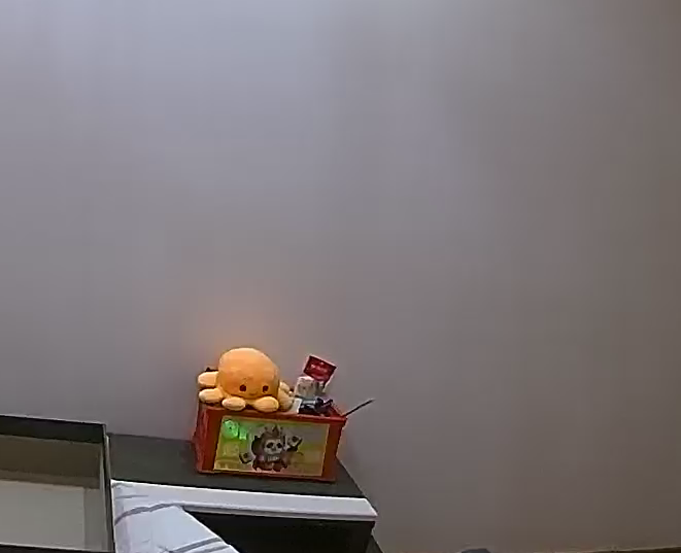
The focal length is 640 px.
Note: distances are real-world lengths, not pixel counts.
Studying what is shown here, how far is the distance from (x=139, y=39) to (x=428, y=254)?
2.937 feet

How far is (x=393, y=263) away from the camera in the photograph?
1.642 metres

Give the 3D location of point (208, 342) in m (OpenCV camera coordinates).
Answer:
(-0.319, 0.160, 1.515)

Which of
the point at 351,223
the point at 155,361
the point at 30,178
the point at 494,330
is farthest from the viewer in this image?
the point at 494,330

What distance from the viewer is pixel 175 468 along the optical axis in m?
1.315

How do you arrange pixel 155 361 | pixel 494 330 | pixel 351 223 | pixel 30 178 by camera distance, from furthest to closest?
pixel 494 330, pixel 351 223, pixel 155 361, pixel 30 178

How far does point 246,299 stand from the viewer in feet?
5.037

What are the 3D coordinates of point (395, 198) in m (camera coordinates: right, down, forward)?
(0.144, -0.200, 1.628)

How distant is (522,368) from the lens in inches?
71.00

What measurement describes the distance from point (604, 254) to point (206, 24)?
4.280ft

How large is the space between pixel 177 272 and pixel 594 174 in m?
1.263

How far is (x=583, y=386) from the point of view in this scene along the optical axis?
188.6 cm

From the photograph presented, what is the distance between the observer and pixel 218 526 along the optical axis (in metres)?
1.195

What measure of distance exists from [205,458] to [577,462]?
1248 mm

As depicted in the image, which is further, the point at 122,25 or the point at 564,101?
the point at 564,101

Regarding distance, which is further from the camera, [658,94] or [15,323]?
[658,94]

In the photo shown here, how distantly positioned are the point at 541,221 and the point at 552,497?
0.861 m

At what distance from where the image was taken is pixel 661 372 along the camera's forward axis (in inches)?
78.61

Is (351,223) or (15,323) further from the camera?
(351,223)

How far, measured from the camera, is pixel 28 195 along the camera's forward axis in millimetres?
1348

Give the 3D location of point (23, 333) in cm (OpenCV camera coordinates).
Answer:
(-74.7, 12.3, 136.9)

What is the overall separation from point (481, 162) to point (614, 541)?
4.628ft

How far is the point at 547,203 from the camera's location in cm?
177.6
